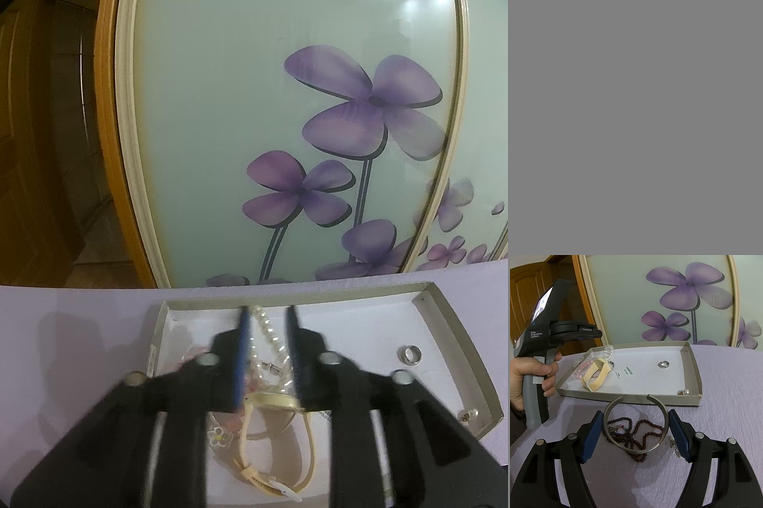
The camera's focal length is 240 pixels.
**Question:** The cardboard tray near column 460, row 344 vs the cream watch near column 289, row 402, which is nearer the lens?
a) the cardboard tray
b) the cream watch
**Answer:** b

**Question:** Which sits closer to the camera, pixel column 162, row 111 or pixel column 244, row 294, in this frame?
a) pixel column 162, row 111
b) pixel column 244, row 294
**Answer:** b

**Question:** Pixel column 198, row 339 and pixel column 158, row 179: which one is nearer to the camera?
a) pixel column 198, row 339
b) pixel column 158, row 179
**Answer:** a

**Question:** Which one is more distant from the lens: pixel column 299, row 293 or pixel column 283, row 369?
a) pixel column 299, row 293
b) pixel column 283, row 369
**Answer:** a

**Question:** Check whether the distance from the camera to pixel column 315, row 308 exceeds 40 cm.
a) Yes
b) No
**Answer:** b

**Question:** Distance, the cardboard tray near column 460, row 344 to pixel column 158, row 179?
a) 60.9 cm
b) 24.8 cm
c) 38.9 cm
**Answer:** a

